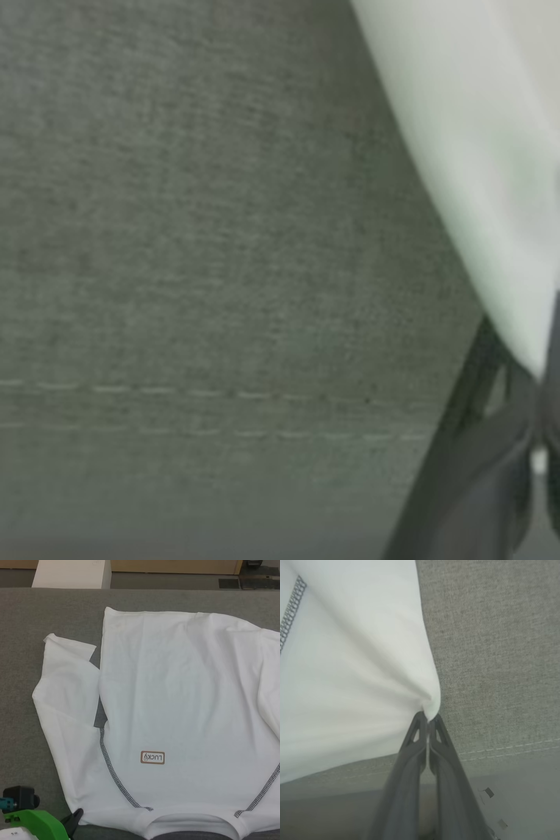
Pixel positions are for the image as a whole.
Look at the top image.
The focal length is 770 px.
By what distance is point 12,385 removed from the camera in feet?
0.397

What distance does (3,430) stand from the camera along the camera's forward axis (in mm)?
124

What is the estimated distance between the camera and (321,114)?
0.114 meters

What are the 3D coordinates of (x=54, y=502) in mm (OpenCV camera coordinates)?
(-33, 34, 131)

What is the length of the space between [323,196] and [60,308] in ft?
0.127

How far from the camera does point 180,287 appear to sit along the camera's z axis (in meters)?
0.118

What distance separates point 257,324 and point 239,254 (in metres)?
0.011

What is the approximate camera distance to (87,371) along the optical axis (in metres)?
0.121

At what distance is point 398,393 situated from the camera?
0.416ft

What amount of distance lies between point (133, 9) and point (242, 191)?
27mm

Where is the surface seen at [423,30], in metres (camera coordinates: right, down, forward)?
(0.017, -0.030, 0.091)

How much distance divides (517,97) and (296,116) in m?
0.033

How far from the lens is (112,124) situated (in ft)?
0.363

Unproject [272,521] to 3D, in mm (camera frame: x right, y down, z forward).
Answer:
(-1, 41, 136)

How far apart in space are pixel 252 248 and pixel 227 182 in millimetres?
10

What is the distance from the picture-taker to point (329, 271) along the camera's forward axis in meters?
0.119

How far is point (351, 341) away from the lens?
12.3cm
